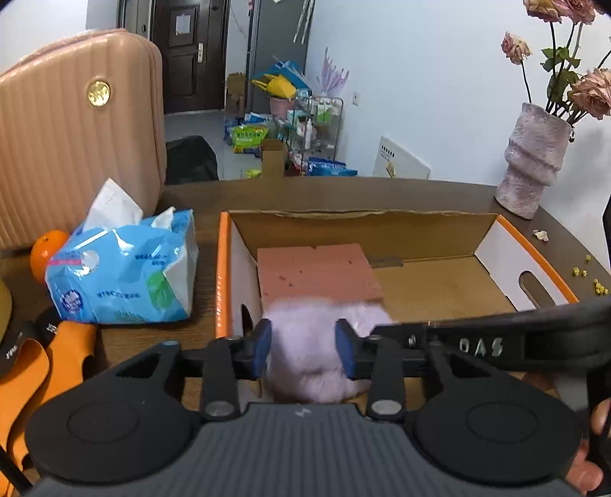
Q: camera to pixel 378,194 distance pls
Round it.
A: 45 centimetres.
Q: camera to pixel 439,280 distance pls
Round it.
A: 30 centimetres.
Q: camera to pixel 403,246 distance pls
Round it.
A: 30 centimetres.
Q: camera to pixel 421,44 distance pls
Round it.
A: 94 centimetres.
